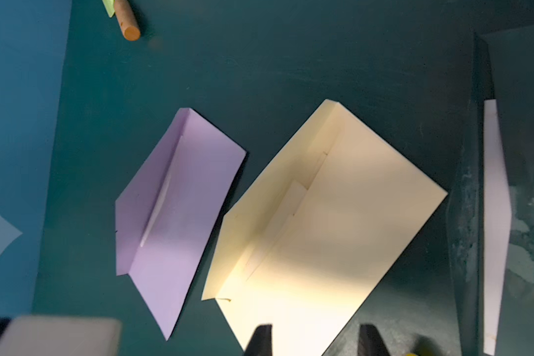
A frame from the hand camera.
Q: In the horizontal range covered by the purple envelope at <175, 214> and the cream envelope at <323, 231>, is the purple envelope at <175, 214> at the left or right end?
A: Left
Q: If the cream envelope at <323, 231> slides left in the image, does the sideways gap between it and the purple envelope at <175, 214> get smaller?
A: Yes
